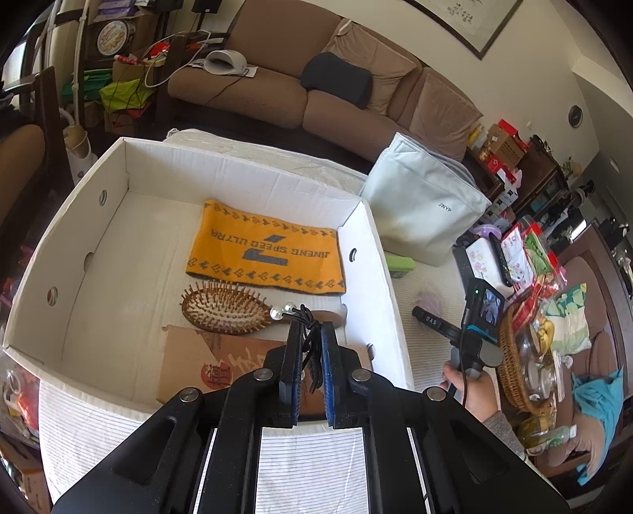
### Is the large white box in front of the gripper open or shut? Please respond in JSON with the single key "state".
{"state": "open"}

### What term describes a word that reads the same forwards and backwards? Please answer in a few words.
A palindrome.

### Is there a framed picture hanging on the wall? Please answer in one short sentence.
Yes, a framed picture hangs on the wall.

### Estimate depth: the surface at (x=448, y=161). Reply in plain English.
Looks like 0.386 meters.

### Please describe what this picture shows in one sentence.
A black gripper is positioned over an open white box holding a hairbrush, an orange patterned cloth item and a piece of brown cardboard, in a cluttered living room with a brown sofa and a person's hand holding a device on the right.

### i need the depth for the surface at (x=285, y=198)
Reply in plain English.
Approximately 0.367 meters.

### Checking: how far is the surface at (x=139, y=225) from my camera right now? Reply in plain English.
Around 0.294 meters.

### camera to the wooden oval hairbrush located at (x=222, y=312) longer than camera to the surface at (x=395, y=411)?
yes

